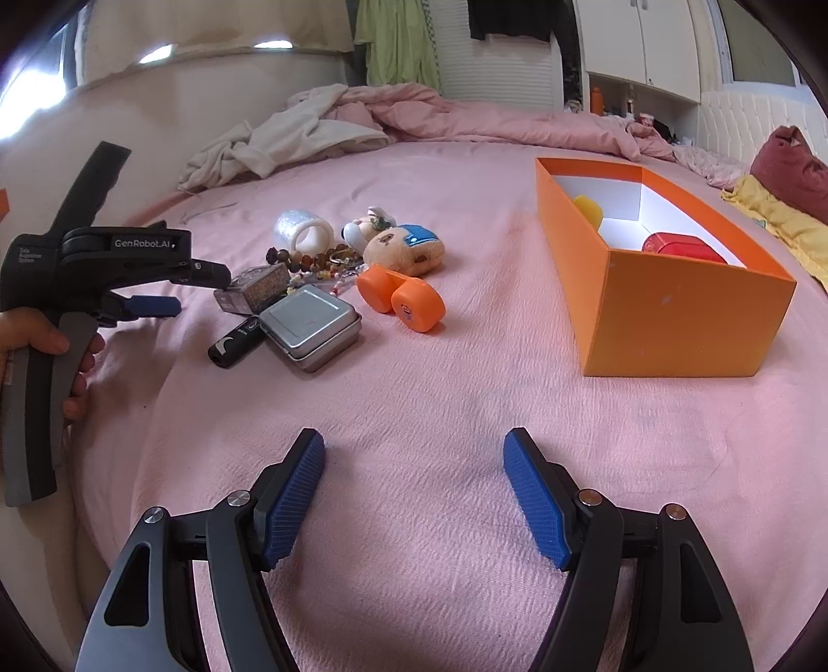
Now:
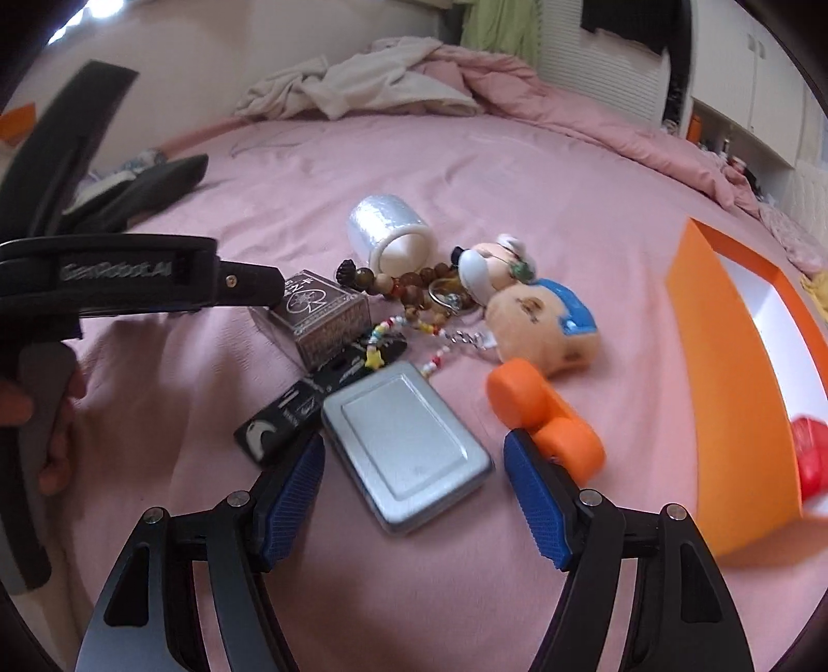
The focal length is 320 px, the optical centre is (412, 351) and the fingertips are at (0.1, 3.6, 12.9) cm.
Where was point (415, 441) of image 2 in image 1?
[310, 312]
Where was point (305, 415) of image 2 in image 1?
[251, 328]
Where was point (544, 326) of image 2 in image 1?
[393, 245]
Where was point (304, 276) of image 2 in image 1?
[248, 269]
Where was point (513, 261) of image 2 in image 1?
[375, 220]
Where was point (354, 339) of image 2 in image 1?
[281, 291]
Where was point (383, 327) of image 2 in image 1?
[296, 277]
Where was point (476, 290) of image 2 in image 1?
[357, 246]
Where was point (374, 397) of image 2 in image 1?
[289, 303]
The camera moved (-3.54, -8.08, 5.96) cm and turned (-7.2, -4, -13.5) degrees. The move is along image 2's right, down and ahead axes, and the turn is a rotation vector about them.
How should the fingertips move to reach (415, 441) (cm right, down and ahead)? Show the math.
Match in image 1: (310, 312)
Lens distortion: small
Corrected for the turn = (310, 312) rotated by (7.2, 4, 13.5) degrees = (348, 251)
Disparity in y = 251 - 441 = -190 px
Pixels from centre = 251 - 351 = -100 px
Depth = (focal length * move down - pixels from centre * move ahead) / disparity = (320 * (-8.08) - (-100) * 5.96) / (-190) = (-2585.6 - (-596)) / (-190) = -1989.6 / (-190) = 10.5 cm
Right of the camera = (x - centre x) * depth / focal length = (415 - 412) * 10.5 / 320 = 0.1 cm
Down from the camera = (y - centre y) * depth / focal length = (441 - 351) * 10.5 / 320 = 3.0 cm
From the fingertips = (right, down, depth) - fingertips = (0.1, 3.0, 10.5) - (0.1, 3.6, 12.9) = (0.0, -0.6, -2.4) cm
Would the fingertips close on that exact spot? maybe
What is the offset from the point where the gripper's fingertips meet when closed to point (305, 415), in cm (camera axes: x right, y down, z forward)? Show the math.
Match in image 1: (251, 328)
Lens distortion: small
Corrected for the turn = (251, 328) rotated by (7.2, 4, 13.5) degrees = (289, 254)
Disparity in y = 254 - 415 = -161 px
Pixels from centre = 254 - 351 = -97 px
Depth = (focal length * move down - pixels from centre * move ahead) / disparity = (320 * (-8.08) - (-97) * 5.96) / (-161) = (-2585.6 - (-578.12)) / (-161) = -2007.48 / (-161) = 12.5 cm
Right of the camera ~ -4.4 cm
Down from the camera ~ 2.6 cm
From the fingertips = (right, down, depth) - fingertips = (-4.4, 2.6, 12.5) - (0.1, 3.6, 12.9) = (-4.5, -1.0, -0.4) cm
Would the fingertips close on that exact spot? maybe
